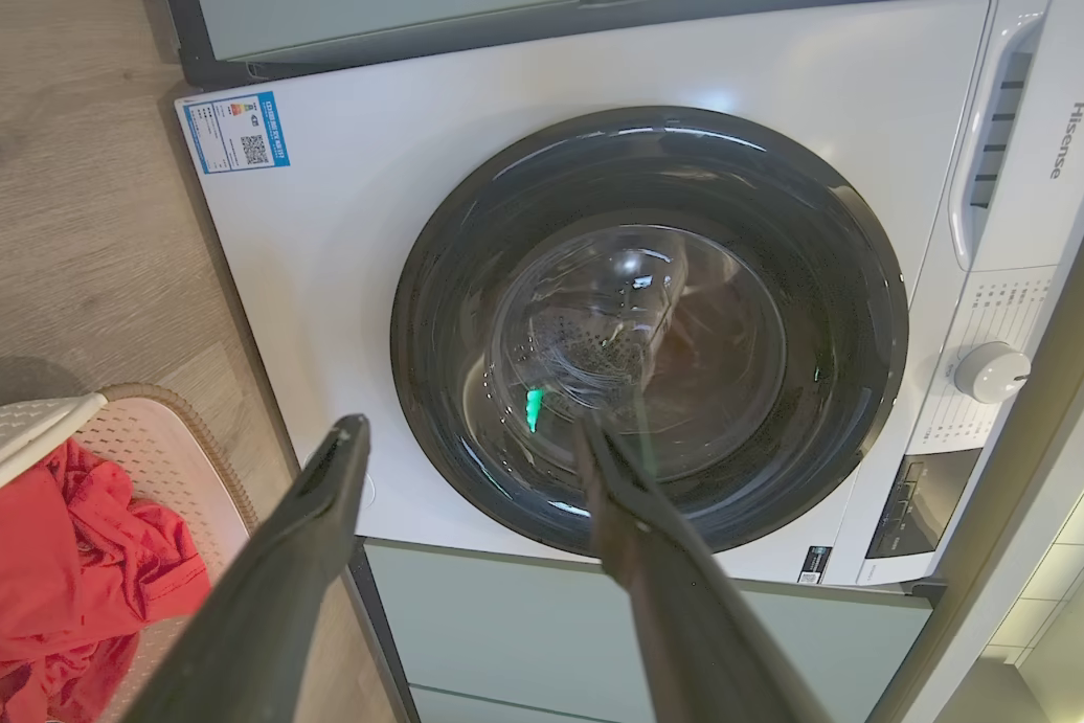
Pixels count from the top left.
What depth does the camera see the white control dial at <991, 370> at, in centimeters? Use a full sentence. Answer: The white control dial at <991, 370> is at a depth of 42.9cm.
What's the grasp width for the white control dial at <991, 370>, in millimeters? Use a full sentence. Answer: The real-world width of the white control dial at <991, 370> is close to 54mm.
